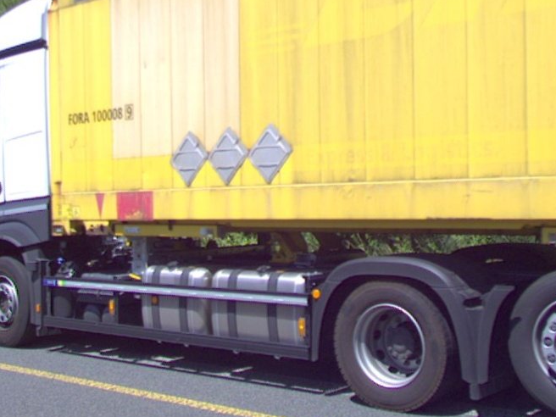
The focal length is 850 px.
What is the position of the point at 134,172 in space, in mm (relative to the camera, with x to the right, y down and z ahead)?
(-1322, -318, 7717)

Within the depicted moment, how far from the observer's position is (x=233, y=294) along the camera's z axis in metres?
7.00

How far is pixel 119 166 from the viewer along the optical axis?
310 inches

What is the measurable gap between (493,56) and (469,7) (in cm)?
39

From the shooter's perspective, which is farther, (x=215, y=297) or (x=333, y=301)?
(x=215, y=297)

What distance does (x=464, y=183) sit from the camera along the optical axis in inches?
222

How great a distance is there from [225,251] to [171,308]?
72 centimetres

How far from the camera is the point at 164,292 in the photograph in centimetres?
759

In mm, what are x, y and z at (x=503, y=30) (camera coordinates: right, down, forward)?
(1435, -1100, 5450)

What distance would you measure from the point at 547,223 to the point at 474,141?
0.68m

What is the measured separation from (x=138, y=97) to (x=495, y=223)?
3565 millimetres

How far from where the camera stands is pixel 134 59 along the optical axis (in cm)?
772

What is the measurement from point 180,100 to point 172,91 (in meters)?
0.12

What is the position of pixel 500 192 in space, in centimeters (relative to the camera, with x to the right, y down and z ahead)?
(143, -10, 550)

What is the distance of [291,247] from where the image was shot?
7.71 m

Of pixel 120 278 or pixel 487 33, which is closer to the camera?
pixel 487 33

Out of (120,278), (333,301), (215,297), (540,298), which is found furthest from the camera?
(120,278)

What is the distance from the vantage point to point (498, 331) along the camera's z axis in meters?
5.71

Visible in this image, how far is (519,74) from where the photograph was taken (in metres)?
5.38

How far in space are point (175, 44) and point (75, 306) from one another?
282 centimetres

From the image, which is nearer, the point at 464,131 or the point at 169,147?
the point at 464,131

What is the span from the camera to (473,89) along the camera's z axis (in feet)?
18.3

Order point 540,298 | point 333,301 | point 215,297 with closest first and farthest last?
point 540,298 → point 333,301 → point 215,297
